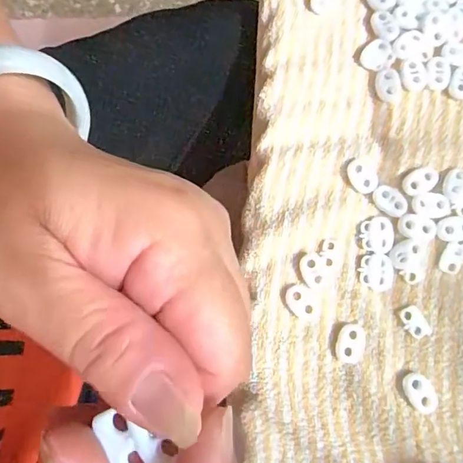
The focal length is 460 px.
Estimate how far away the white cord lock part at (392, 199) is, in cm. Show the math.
Opposite edges: (376, 187), (403, 214)
True size: about 2.3 cm
Size in the image = sqrt((403 - 376)^2 + (214 - 187)^2) = 38 px
Distance from the camera = focal length * true size / size in the image = 460 * 2.3 / 38 = 27.8 cm
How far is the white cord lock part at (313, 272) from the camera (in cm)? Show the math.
Opposite edges: (312, 252), (312, 288)
True size: about 2.1 cm
Size in the image = 288 - 252 = 36 px
Distance from the camera = focal length * true size / size in the image = 460 * 2.1 / 36 = 26.8 cm
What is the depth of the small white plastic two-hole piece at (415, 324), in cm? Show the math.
Opposite edges: (404, 307), (423, 337)
True size: about 2.1 cm
Size in the image = sqrt((423 - 404)^2 + (337 - 307)^2) = 36 px
Distance from the camera = focal length * true size / size in the image = 460 * 2.1 / 36 = 26.8 cm
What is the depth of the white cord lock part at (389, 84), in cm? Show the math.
Opposite edges: (388, 68), (388, 103)
True size: about 2.3 cm
Size in the image = 103 - 68 = 35 px
Distance from the camera = focal length * true size / size in the image = 460 * 2.3 / 35 = 30.2 cm
